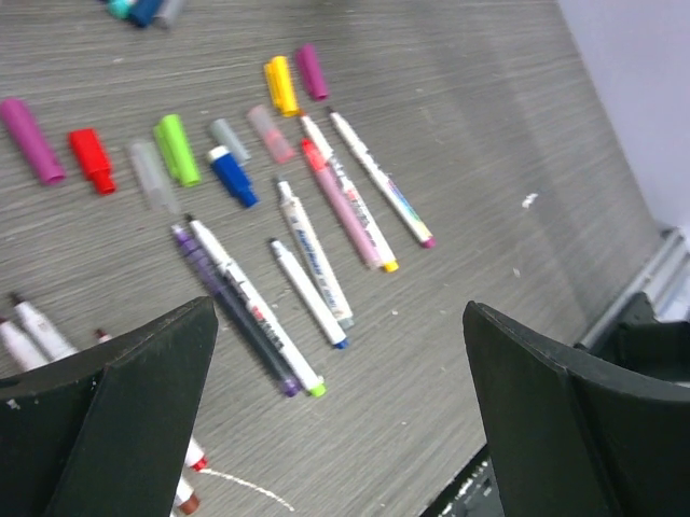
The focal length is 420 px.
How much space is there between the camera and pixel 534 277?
1.375 feet

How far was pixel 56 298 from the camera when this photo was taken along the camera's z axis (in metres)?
0.204

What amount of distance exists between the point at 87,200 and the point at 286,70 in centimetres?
16.0

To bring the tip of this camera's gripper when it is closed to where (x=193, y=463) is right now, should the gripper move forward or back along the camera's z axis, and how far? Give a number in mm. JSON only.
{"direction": "forward", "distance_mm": 63}

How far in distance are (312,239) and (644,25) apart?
2.034ft

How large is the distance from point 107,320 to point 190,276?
48 mm

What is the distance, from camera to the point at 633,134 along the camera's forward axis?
638 millimetres

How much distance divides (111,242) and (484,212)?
0.313 m

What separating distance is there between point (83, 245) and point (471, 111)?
1.198 ft

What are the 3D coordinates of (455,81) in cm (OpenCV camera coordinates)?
(11.1, -18.0, 42.3)

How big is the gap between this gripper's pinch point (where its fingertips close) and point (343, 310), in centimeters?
13.1

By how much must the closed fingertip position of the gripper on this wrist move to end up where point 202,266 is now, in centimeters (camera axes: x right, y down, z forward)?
(-7.9, -1.3, 8.9)

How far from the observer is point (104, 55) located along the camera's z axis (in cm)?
24.2

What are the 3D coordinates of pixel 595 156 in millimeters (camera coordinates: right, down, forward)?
(332, -138, 556)

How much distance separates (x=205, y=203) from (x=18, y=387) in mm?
197

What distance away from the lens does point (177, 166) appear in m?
0.243

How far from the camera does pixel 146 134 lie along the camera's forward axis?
24.5cm

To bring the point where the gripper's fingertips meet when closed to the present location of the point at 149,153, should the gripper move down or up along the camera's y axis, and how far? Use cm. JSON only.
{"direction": "up", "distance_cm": 7.7}

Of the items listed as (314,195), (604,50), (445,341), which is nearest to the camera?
(314,195)

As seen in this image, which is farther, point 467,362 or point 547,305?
point 547,305

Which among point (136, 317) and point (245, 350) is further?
point (245, 350)

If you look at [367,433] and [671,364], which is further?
[671,364]

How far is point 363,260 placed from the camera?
30.9 centimetres

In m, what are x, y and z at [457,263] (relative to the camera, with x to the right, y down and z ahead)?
(0.096, 0.003, 0.363)

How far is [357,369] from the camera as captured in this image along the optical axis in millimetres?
286

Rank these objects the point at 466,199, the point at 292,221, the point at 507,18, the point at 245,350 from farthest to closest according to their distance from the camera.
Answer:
the point at 507,18 > the point at 466,199 > the point at 292,221 > the point at 245,350

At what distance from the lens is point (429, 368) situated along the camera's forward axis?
1.051ft
